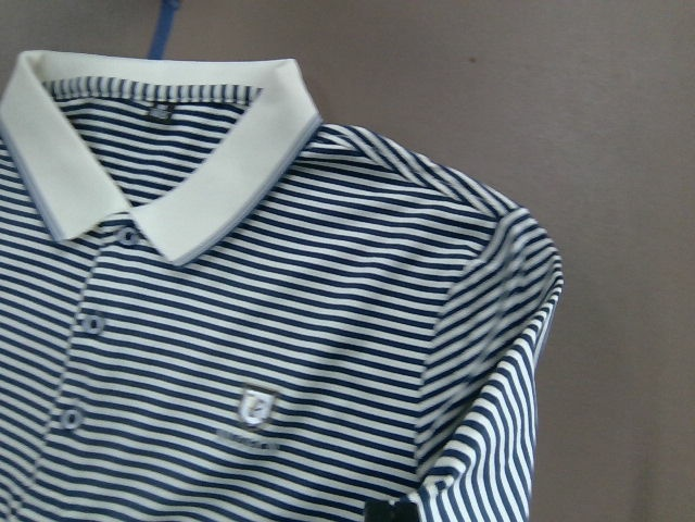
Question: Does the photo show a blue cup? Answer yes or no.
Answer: No.

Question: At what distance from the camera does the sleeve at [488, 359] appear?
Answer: 0.234 m.

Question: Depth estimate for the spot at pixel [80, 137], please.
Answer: 0.295 m.

